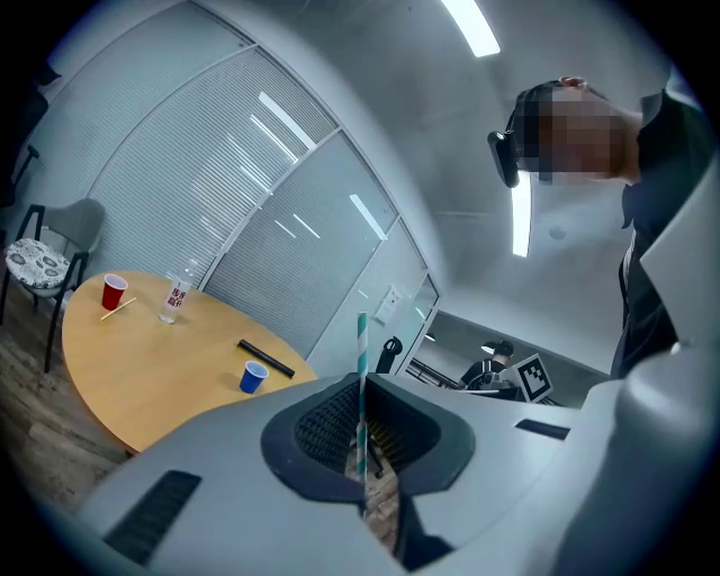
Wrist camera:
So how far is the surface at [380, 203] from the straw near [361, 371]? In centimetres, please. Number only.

183.2

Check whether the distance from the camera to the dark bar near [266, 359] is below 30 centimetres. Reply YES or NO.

NO

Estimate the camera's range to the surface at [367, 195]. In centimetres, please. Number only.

152.6

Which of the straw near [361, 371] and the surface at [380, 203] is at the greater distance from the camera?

surface at [380, 203]

